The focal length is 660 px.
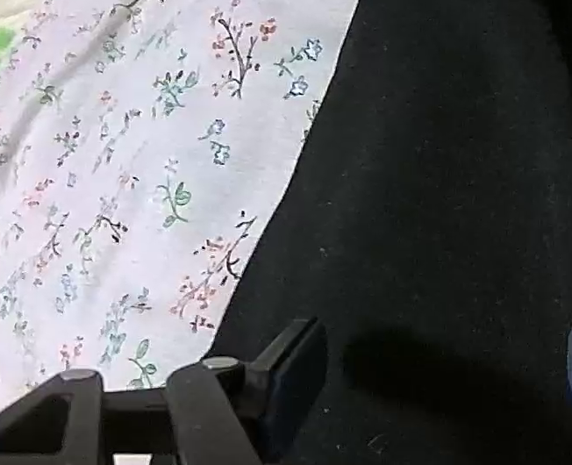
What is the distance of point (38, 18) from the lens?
0.58m

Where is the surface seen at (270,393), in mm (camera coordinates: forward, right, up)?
(107, -3, -27)

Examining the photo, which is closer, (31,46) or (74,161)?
(74,161)

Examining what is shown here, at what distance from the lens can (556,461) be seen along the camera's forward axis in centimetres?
13.2

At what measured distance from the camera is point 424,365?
159 millimetres

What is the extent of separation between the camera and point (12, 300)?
1.454ft

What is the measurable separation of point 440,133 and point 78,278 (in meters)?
0.26

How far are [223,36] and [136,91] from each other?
100 millimetres

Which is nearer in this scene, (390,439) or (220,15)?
(390,439)

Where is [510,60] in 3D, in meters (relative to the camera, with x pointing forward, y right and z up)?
(0.163, 0.060, 0.047)

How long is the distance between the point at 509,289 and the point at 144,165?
0.754 feet

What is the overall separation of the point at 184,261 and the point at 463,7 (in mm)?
159

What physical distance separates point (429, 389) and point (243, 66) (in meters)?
0.19

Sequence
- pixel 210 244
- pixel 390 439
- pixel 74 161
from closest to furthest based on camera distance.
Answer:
pixel 390 439 → pixel 210 244 → pixel 74 161

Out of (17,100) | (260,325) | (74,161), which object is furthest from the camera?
(17,100)

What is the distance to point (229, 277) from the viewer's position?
9.99 inches

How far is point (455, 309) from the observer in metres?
0.16

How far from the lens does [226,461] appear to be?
0.251 ft

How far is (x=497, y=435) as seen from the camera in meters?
0.14

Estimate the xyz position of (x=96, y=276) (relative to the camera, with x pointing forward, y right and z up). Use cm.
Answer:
(34.4, -10.5, -2.5)

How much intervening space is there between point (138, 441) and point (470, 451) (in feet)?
0.28

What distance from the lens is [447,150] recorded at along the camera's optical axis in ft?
0.56

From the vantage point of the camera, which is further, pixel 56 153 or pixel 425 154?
pixel 56 153
